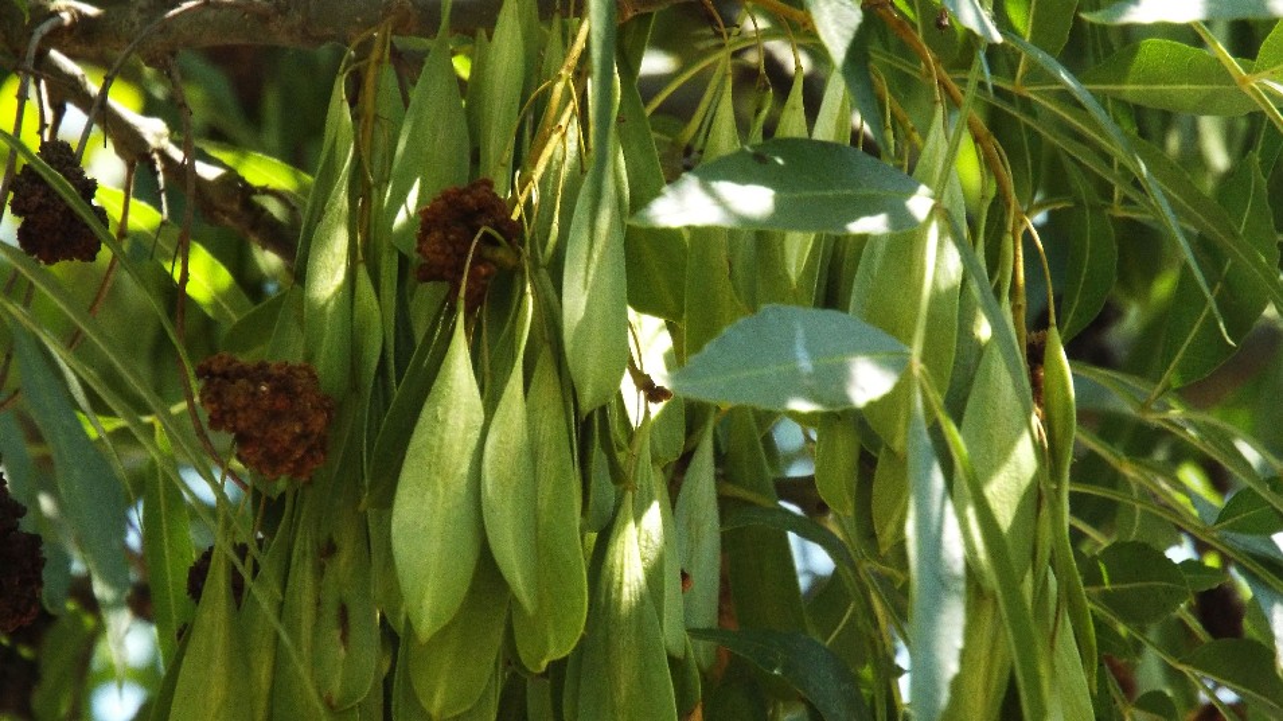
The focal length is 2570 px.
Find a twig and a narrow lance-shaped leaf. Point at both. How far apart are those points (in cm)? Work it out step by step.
Twig: pixel (186, 268), depth ~ 37.5 cm
Narrow lance-shaped leaf: pixel (80, 484), depth ~ 35.3 cm
Gap across the image ~ 3.2 cm
Depth gap = 37.5 - 35.3 = 2.2 cm
Distance = sqrt(gap across the image**2 + depth gap**2) = sqrt(3.2**2 + 2.2**2) = 3.9 cm
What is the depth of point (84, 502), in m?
0.352
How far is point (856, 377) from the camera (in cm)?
28.0
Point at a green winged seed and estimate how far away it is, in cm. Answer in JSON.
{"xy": [511, 482], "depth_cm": 29.3}
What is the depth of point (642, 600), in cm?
30.5
